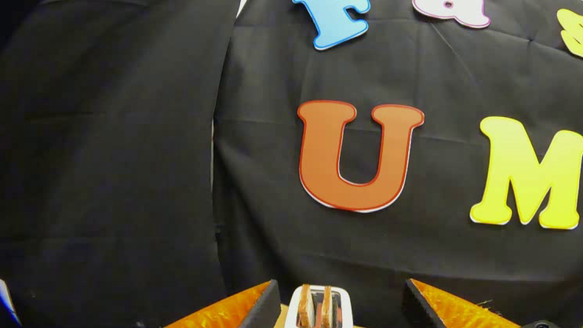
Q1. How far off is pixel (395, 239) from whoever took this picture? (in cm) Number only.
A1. 47.8

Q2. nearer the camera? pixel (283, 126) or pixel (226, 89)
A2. pixel (283, 126)

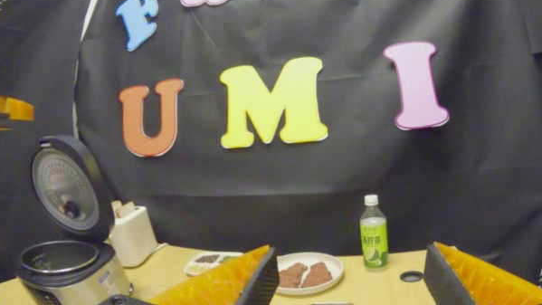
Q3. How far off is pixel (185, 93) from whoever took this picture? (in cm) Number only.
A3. 101.2

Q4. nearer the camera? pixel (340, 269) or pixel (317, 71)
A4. pixel (340, 269)

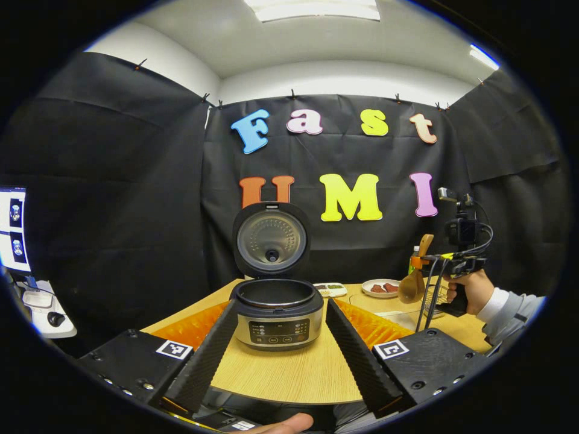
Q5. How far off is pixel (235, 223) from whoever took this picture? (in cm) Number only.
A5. 51.3

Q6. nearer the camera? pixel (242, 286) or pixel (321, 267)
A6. pixel (242, 286)

